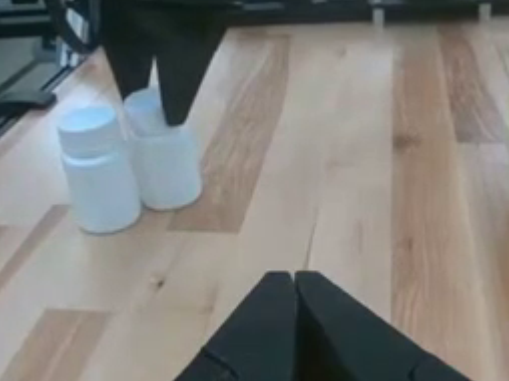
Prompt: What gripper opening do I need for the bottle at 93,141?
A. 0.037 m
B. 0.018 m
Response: A

